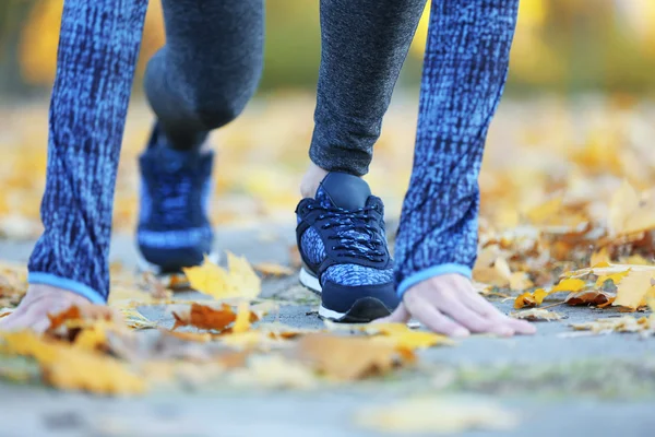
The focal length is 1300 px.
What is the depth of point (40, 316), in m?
1.030
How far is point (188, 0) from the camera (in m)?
1.430
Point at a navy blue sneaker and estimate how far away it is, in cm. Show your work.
Position in the image: (346, 250)
Edge pixels: (330, 173), (360, 322)
Apparent span = √((360 - 330)² + (322 - 173)²) = 152 px
Real span ≈ 15.0 cm
Depth = focal length · real span / apparent span = 1300 · 15.0 / 152 = 128.3 cm
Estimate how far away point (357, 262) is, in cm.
125.1
